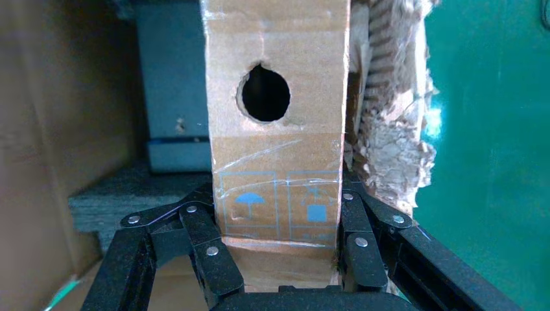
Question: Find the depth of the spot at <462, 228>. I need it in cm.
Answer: 34.1

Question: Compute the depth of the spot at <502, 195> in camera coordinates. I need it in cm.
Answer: 32.9

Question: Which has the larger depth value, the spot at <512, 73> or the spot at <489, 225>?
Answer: spot at <489, 225>

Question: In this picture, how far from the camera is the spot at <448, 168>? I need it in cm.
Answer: 31.7

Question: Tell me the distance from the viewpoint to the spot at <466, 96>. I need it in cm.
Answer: 29.4

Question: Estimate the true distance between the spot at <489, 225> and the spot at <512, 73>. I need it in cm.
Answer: 17.7

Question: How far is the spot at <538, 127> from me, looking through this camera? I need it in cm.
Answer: 30.5

